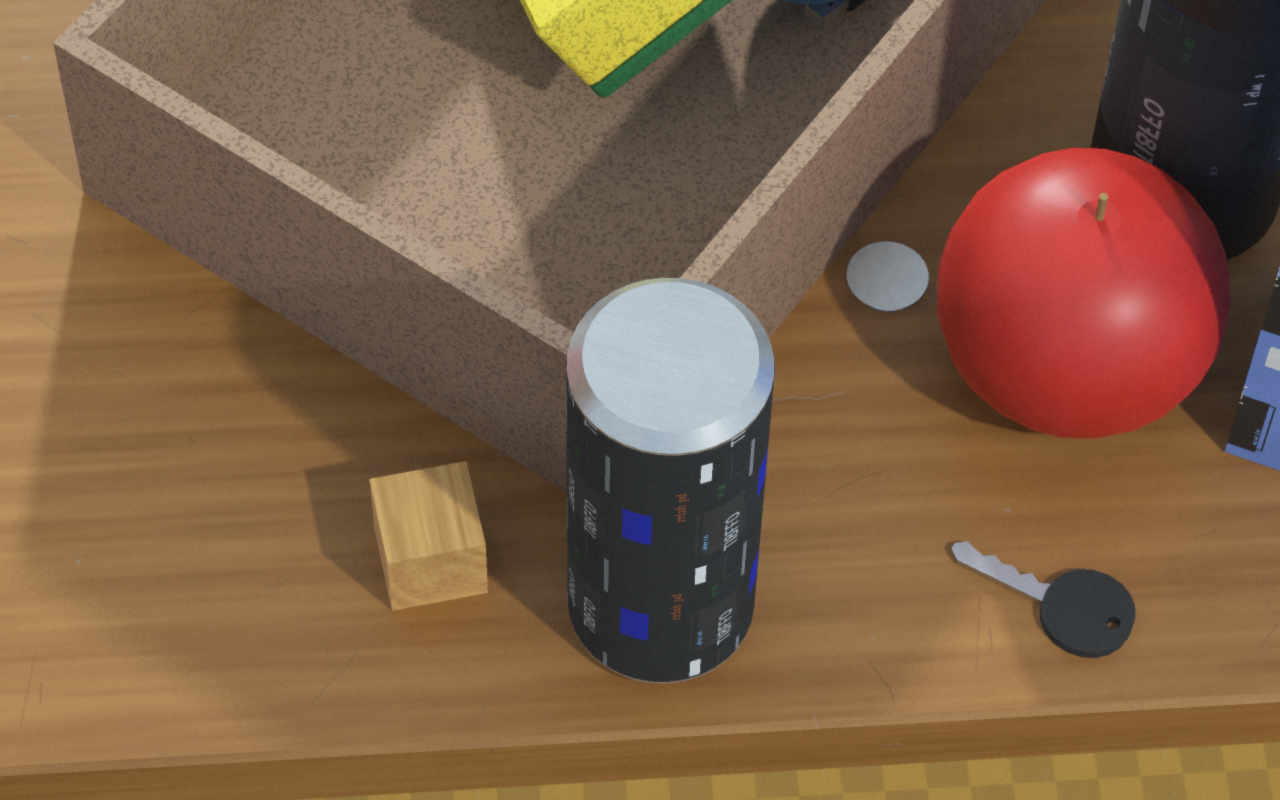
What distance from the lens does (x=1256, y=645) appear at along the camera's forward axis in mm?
1023

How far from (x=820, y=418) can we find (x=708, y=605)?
10.4 cm

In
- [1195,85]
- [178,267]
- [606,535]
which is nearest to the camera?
[606,535]

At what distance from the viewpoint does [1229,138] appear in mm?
1034

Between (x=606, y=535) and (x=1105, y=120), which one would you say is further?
(x=1105, y=120)

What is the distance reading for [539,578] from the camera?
103.1cm

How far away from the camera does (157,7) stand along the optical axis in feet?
3.486

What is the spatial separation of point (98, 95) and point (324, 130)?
0.089 meters

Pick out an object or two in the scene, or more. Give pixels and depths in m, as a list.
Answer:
- cube (429, 535): 1.006 m
- can (666, 476): 0.911 m

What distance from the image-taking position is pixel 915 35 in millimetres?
1042

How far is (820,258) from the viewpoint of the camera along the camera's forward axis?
1077 mm

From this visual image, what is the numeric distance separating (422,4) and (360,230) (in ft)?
0.503

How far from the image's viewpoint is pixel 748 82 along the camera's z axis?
112.1cm

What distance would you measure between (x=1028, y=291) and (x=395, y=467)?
0.192 m

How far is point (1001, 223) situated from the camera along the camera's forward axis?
3.321 feet

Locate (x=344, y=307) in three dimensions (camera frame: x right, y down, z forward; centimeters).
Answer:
(-8.6, -2.7, 104.6)

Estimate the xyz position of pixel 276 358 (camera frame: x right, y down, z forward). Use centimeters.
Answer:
(-10.8, -1.2, 106.8)
